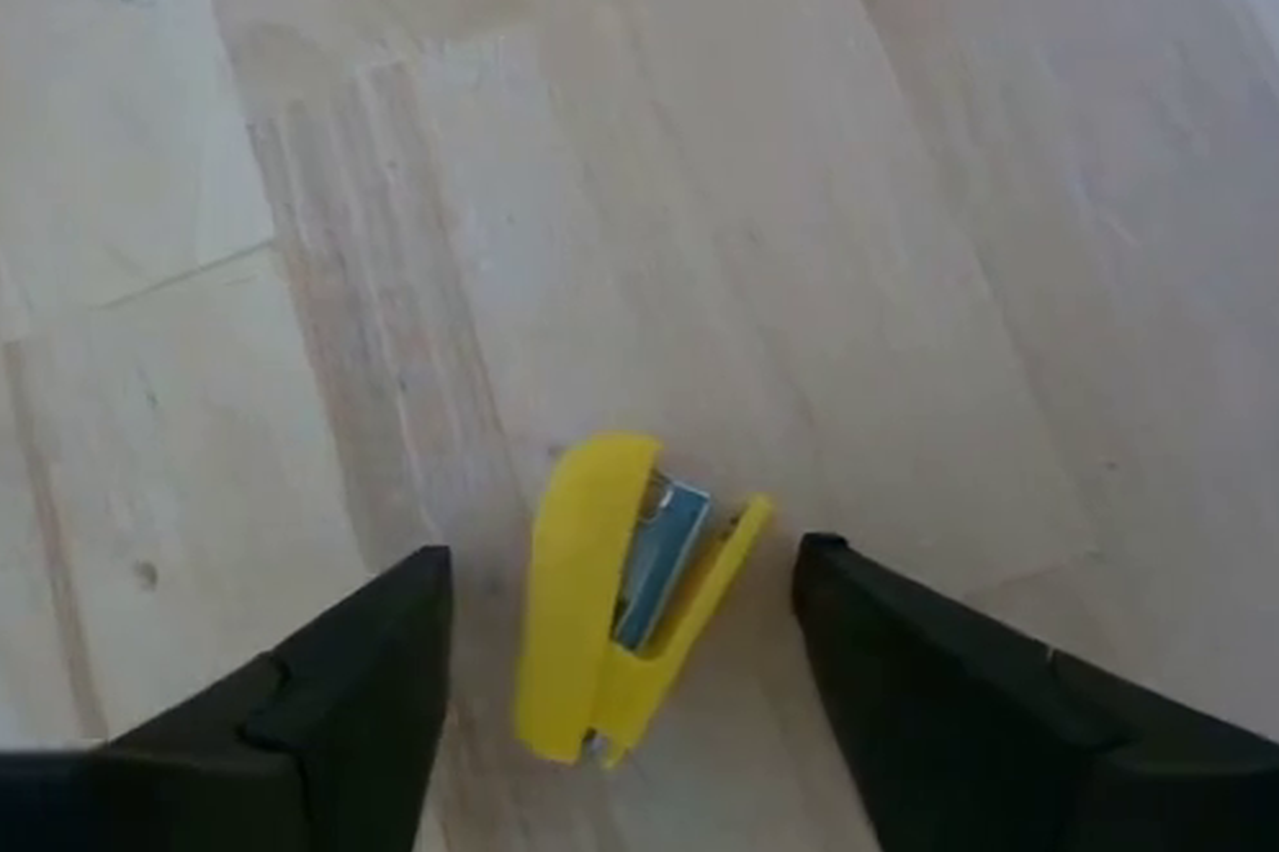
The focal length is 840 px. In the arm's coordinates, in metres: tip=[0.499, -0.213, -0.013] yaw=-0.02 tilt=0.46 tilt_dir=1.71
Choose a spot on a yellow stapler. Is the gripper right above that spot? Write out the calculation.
Yellow stapler: at (616, 598)
Where the gripper would land: (624, 574)
Offset right in the image: about -0.002 m
Offset up in the image: about -0.001 m
Image right, in the arm's axes = (cos(yaw), sin(yaw)) = (cos(-0.02), sin(-0.02)) = (1.000, -0.020)
Image up, in the arm's axes = (-sin(yaw), cos(yaw)) = (0.020, 1.000)
Move = offset right * image right + offset up * image up = -0.002 * (1.000, -0.020) + (-0.001) * (0.020, 1.000) = (-0.002, -0.001) m
Target = tip + move = (0.499, -0.213) + (-0.002, -0.001) = (0.497, -0.214) m
Distance to move = sqrt((-0.002)^2 + (-0.001)^2) = 0.002 m
Lined up (within 0.02 m)? 0.002 < 0.02, so yes
